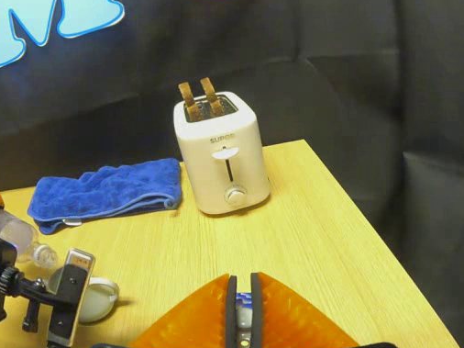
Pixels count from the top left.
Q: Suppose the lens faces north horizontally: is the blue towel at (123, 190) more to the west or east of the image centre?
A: west
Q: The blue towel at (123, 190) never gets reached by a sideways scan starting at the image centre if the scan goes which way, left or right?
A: right
